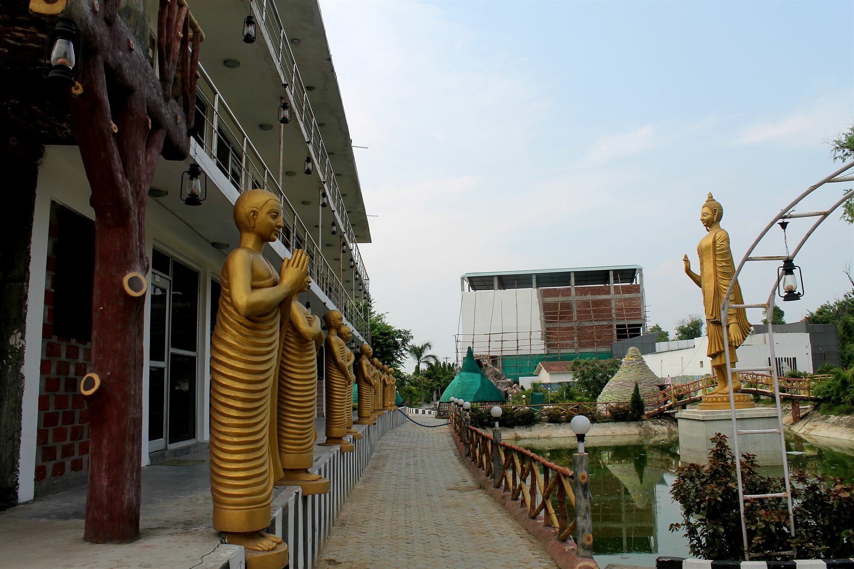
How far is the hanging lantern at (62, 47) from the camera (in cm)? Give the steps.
Edges: (67, 17), (60, 84)
Actual span ≈ 32.3 cm
Span in the image = sqrt((67 - 60)^2 + (84 - 17)^2) = 67 px
Focal length ≈ 610 px
Distance = focal length * actual span / span in the image = 610 * 32.3 / 67 = 294.1 cm
